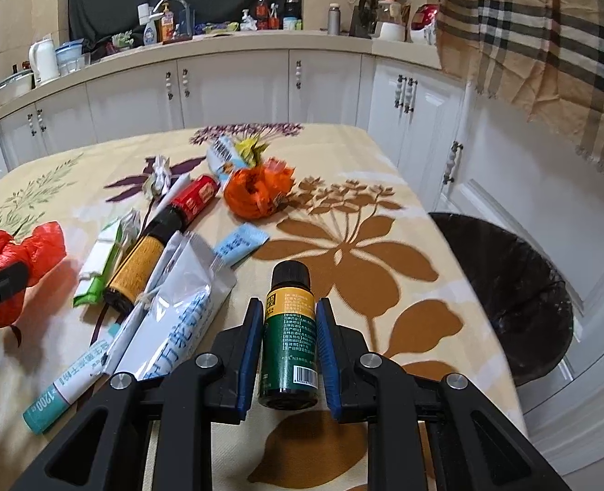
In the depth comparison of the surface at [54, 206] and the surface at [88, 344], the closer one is the surface at [88, 344].
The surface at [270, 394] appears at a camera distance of 8.9 cm.
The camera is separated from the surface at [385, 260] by 19.5 cm.
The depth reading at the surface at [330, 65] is 95.3 cm.
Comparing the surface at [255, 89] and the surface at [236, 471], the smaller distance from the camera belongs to the surface at [236, 471].
